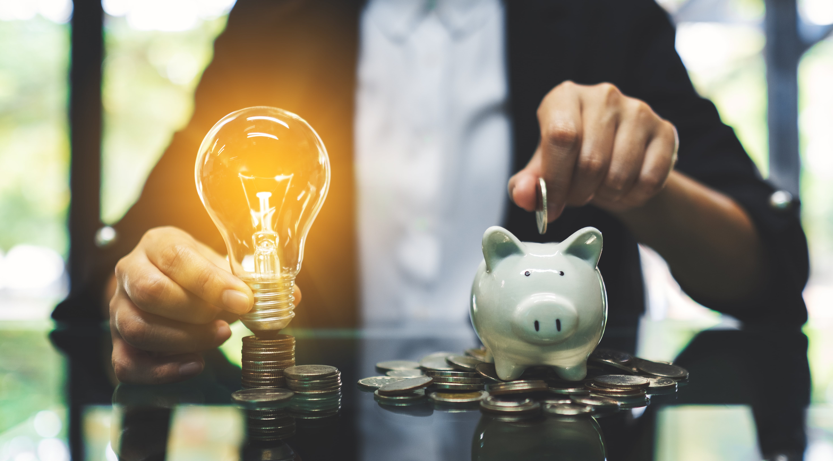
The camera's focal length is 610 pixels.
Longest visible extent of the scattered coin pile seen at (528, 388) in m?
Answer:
around 0.127 m
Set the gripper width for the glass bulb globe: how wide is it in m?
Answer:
around 0.056 m
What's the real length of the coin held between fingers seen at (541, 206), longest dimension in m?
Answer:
around 0.027 m
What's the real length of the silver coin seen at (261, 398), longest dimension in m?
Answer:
around 0.023 m
